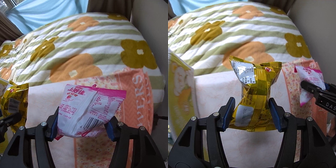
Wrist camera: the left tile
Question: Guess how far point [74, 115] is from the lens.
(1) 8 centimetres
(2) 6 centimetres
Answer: (1)

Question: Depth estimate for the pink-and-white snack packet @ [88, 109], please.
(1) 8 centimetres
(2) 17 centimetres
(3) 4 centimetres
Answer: (1)

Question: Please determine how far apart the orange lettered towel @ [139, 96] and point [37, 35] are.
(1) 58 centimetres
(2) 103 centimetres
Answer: (2)

